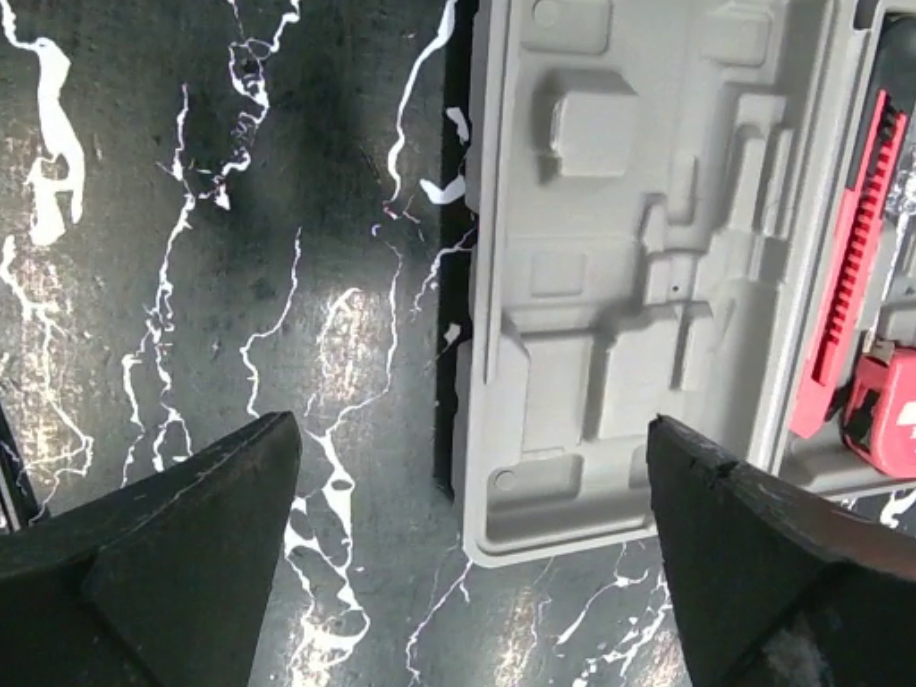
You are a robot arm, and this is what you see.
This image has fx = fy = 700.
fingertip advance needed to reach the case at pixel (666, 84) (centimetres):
12.7
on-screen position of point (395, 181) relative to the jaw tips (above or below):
above
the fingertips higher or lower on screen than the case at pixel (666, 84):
lower
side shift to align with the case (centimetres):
6.2 to the right
